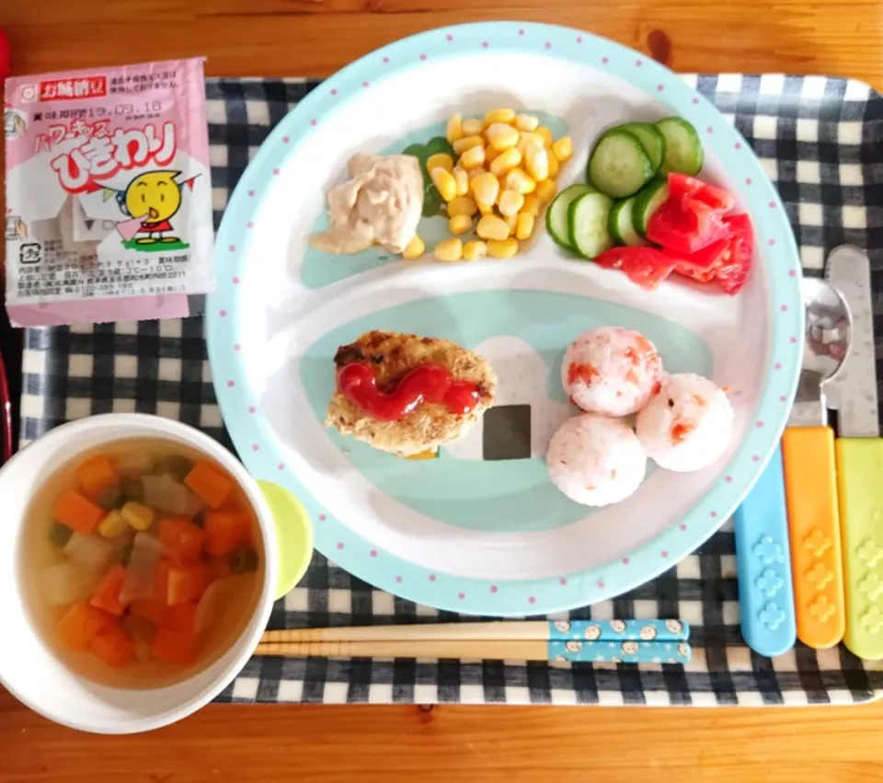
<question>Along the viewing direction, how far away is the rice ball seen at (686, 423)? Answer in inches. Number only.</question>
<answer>15.5</answer>
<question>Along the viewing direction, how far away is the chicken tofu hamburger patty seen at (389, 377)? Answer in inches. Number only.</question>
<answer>15.9</answer>
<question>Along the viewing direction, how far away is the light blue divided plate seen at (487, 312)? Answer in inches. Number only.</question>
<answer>16.7</answer>
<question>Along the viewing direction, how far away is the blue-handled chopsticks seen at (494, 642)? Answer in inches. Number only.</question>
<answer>15.9</answer>
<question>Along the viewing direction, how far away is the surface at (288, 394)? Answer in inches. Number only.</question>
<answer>16.5</answer>
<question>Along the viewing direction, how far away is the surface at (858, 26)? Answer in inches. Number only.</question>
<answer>16.9</answer>
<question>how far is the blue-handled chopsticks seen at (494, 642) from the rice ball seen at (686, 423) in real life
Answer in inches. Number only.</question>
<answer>4.2</answer>
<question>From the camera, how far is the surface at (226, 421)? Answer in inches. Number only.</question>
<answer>15.8</answer>
